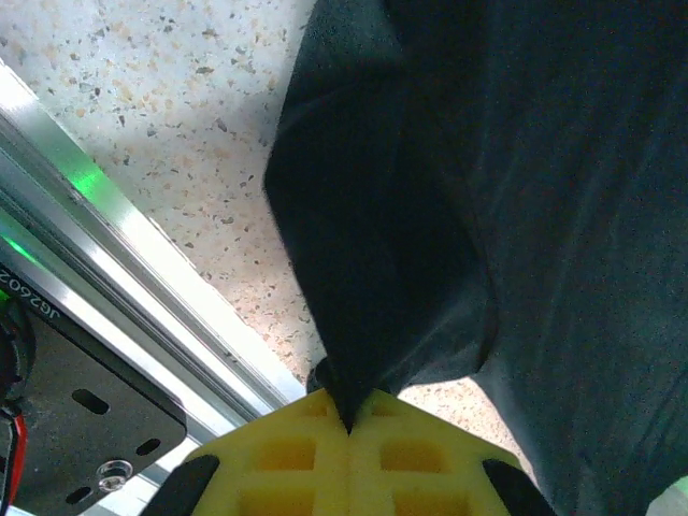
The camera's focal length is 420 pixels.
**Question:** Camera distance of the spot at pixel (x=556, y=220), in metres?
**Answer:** Roughly 0.205 m.

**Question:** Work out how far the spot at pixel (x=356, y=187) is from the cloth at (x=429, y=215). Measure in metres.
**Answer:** Roughly 0.036 m.

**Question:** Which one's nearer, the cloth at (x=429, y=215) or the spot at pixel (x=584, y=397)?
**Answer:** The cloth at (x=429, y=215).

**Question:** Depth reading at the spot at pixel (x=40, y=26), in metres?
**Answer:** Roughly 0.118 m.

